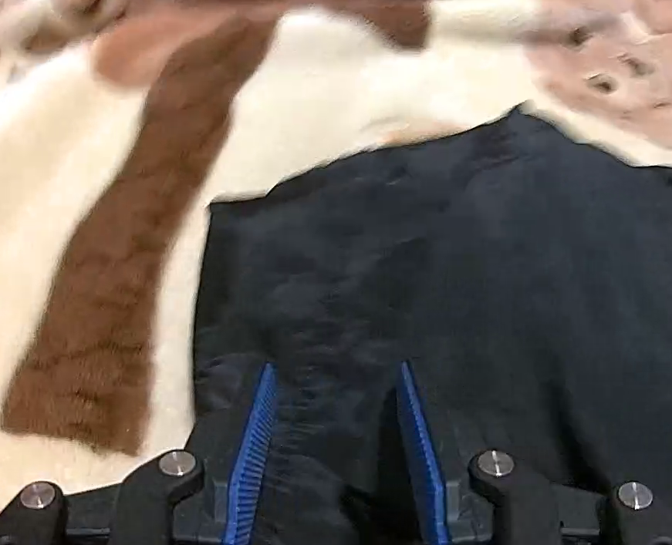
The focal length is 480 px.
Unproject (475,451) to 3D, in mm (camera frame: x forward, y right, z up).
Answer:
(78, 25, -32)

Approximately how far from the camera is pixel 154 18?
0.32m

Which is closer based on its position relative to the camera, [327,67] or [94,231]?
[94,231]

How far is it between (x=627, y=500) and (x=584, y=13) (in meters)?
0.52

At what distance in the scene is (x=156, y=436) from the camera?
171 millimetres

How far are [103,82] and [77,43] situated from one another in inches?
2.29

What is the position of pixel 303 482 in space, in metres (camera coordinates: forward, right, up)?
(0.115, -0.008, -0.055)

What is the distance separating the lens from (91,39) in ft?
0.95

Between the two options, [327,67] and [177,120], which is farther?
[327,67]

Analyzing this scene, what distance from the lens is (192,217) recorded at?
23.1 centimetres

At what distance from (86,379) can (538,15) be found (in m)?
0.48

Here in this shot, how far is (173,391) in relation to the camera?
0.18 metres

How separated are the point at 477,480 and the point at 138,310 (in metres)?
0.17

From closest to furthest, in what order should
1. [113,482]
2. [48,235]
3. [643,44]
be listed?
[113,482]
[48,235]
[643,44]

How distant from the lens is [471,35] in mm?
374

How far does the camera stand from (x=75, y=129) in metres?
0.25

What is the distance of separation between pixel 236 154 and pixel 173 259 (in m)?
0.08

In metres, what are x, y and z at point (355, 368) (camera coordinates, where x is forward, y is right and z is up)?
(0.130, 0.005, -0.027)

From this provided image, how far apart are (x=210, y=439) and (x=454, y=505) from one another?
1.72 inches

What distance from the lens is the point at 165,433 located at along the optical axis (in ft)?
0.56

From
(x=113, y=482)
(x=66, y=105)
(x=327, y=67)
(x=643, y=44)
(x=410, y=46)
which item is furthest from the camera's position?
(x=643, y=44)

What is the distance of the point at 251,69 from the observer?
0.30 m
